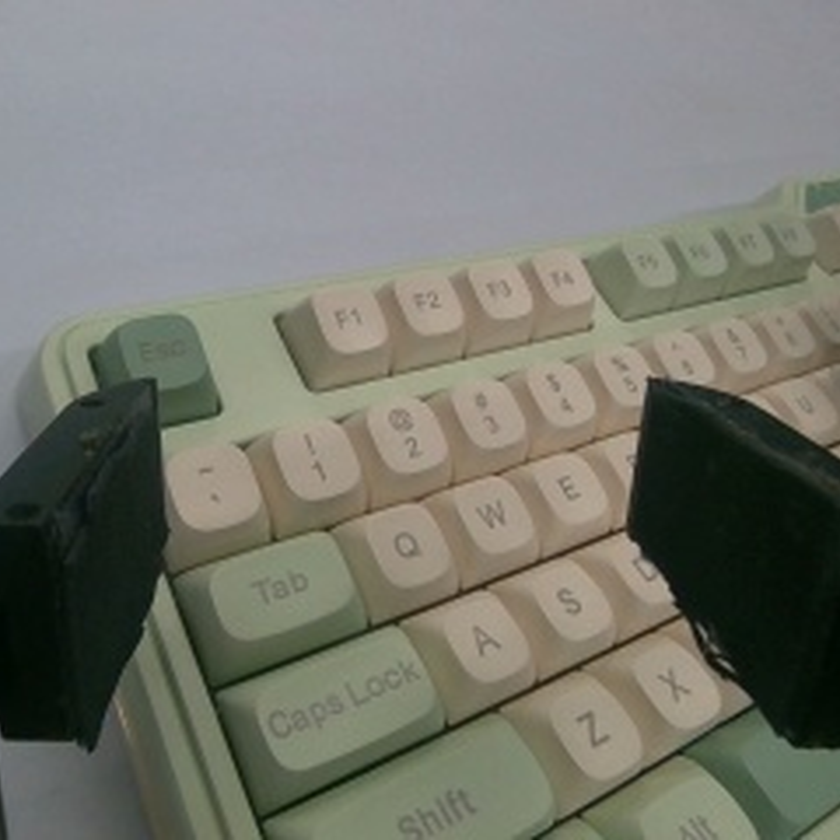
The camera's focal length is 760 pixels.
Can the hand, opened 3 cm, get around the Tab key? -> Yes.
